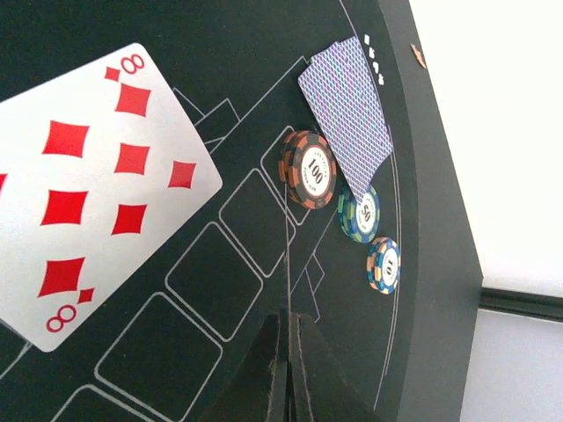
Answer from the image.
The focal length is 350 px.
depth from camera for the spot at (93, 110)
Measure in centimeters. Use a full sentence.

Looking through the camera, the spot at (93, 110) is about 10.7 centimeters away.

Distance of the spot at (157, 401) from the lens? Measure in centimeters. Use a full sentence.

The estimated depth of the spot at (157, 401) from the camera is 12.5 centimeters.

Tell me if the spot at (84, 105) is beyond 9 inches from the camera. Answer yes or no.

no

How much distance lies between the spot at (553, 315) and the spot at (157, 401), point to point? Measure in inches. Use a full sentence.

The straight-line distance between the spot at (553, 315) and the spot at (157, 401) is 25.3 inches.

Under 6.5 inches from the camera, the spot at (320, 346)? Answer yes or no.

yes

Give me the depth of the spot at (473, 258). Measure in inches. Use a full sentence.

Along the camera's viewing axis, the spot at (473, 258) is 20.5 inches out.

